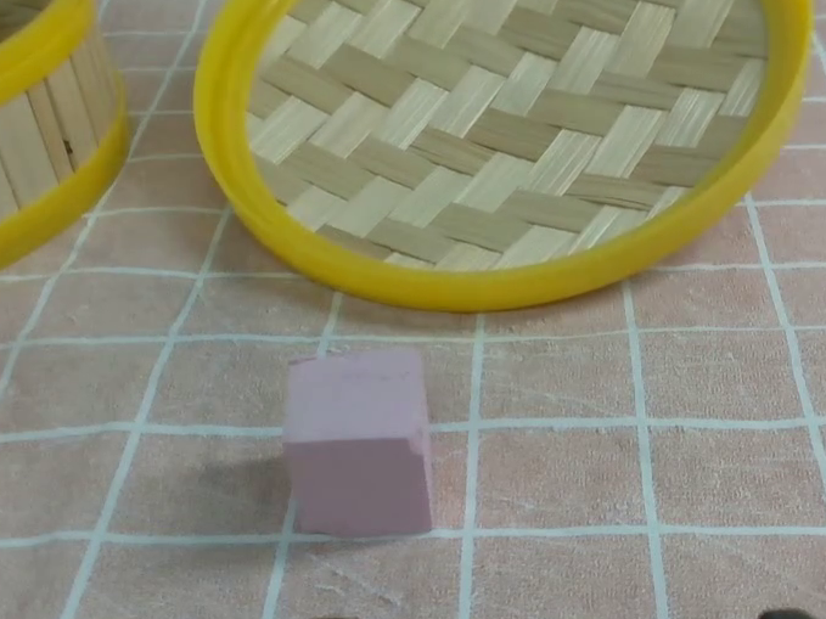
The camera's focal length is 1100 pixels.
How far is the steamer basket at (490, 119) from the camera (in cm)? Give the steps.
Real span ≈ 21.7 cm
Opposite edges: (198, 132), (788, 132)
Apparent span = 788 - 198 = 590 px
Depth = focal length · real span / apparent span = 1100 · 21.7 / 590 = 40.5 cm
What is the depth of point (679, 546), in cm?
27.8
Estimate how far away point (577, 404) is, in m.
0.319
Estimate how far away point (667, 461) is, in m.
0.301
